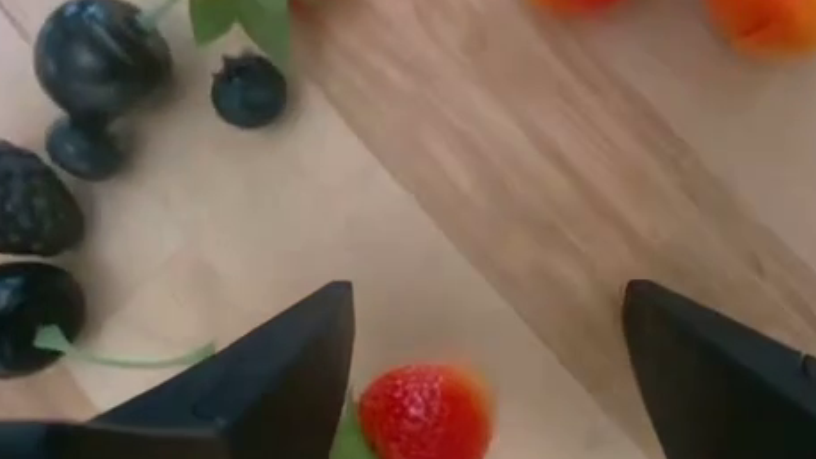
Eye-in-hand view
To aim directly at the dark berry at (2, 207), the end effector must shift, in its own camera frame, up.
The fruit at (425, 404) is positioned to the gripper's left.
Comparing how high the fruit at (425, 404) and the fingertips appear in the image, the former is lower.
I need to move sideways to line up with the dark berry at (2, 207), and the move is 10 cm left.
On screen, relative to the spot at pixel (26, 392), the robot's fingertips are higher.
